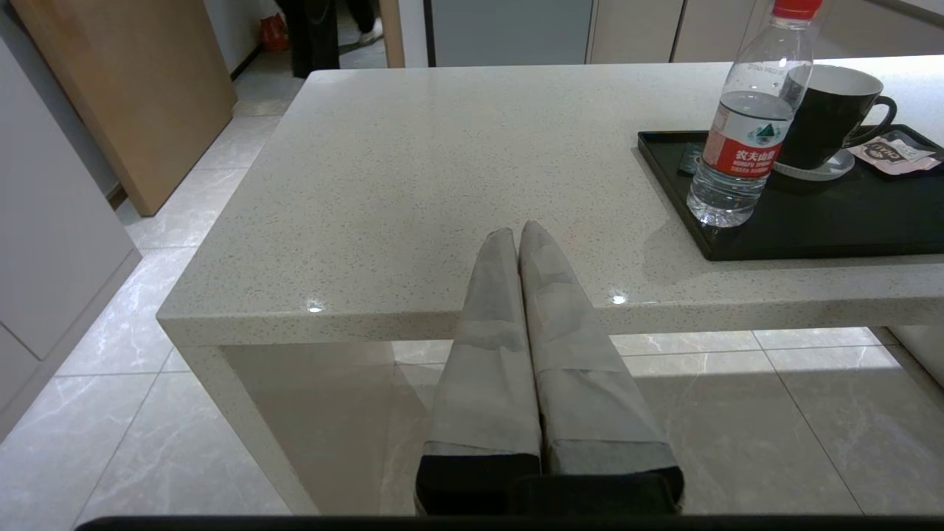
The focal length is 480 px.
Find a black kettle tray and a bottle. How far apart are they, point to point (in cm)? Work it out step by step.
Black kettle tray: pixel (866, 214), depth ≈ 52.1 cm
Bottle: pixel (762, 96), depth ≈ 41.6 cm
Gap across the image ≈ 19.8 cm
Depth gap = 52.1 - 41.6 = 10.5 cm
Straight-line distance = √(gap across the image² + depth gap²) = √(19.8² + 10.5²) = 22.4 cm
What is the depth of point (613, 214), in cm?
53.1
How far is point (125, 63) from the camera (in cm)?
200.7
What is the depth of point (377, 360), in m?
1.230
